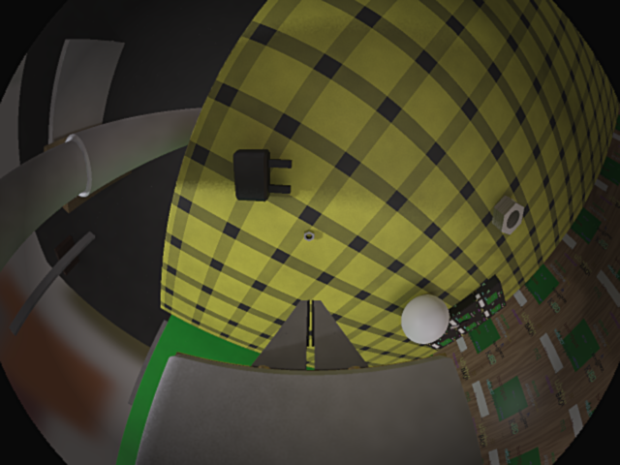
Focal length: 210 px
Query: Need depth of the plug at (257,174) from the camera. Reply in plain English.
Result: The z-distance from the camera to the plug at (257,174) is 15.5 cm.
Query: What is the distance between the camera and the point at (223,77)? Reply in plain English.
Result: The camera depth at the point at (223,77) is 12.5 cm.
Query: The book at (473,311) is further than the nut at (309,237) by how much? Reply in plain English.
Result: The depth gap between the nut at (309,237) and the farther book at (473,311) is 5.4 cm.
